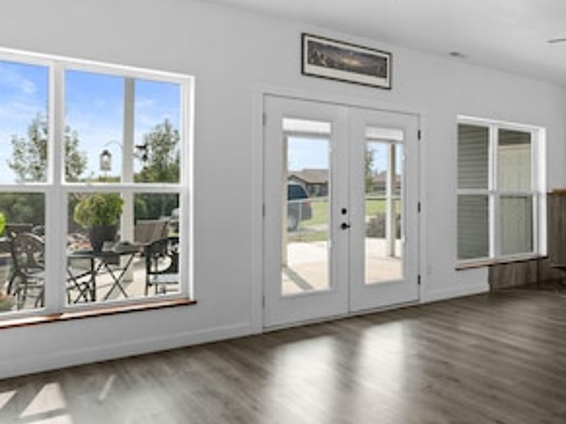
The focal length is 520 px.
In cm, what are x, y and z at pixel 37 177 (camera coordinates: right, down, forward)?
(-171, -26, 410)

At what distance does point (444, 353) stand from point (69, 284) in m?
2.87

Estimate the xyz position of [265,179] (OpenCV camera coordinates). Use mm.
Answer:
(-117, -299, 4722)

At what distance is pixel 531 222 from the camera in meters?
6.90

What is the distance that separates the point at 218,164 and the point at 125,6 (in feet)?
4.55

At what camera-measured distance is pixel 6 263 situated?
403cm

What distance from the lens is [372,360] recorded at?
3.84 meters

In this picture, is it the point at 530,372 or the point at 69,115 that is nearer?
the point at 530,372

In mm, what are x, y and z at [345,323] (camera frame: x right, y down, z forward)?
(630, 1055, 4974)

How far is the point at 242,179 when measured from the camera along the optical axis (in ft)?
15.1

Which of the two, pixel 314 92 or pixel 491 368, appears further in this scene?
pixel 314 92

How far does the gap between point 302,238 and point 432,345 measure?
5.08 ft

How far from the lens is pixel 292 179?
4884 mm

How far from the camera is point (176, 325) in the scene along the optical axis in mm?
4424

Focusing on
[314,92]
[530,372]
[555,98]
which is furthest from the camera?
[555,98]

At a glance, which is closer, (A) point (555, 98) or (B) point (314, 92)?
(B) point (314, 92)

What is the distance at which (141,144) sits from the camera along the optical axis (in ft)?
14.5

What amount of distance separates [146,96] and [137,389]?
224cm

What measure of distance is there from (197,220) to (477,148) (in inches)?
151

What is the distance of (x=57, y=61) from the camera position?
4.07 meters

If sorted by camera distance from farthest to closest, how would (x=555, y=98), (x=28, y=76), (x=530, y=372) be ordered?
(x=555, y=98), (x=28, y=76), (x=530, y=372)

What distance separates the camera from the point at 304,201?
4946 mm

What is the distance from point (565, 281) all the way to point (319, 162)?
4.02 metres
